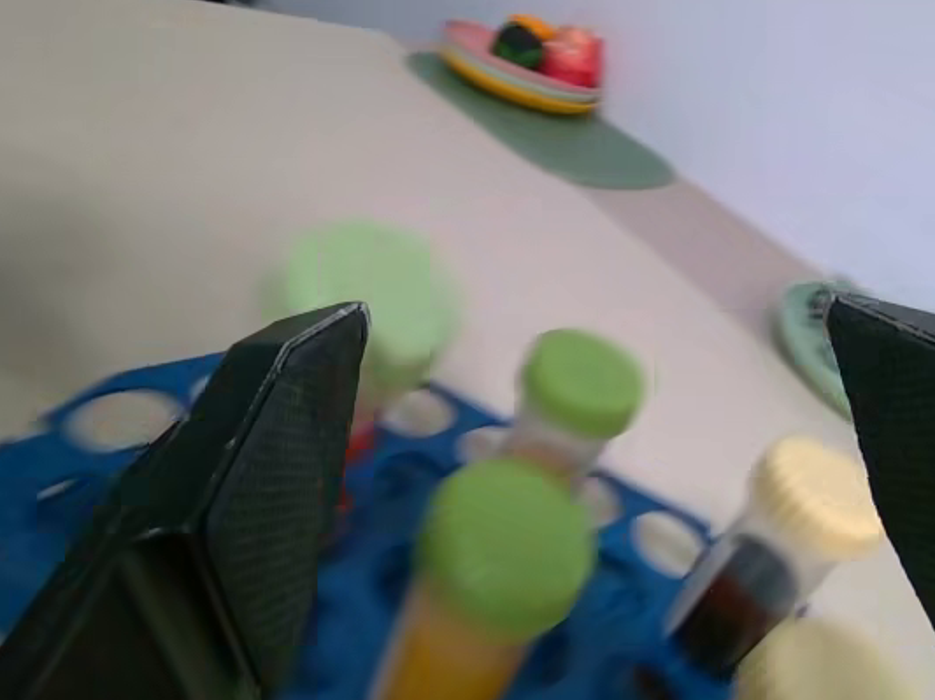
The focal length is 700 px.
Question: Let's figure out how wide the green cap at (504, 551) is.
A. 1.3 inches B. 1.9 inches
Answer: A

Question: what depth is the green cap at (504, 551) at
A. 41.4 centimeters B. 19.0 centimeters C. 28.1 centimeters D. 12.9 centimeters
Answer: D

